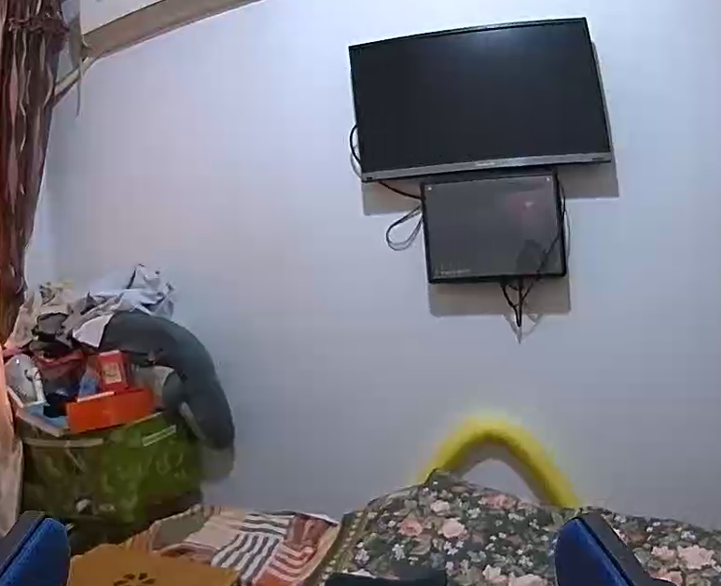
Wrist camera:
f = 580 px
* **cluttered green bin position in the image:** [115, 460]
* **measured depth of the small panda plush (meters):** No small panda plush visible
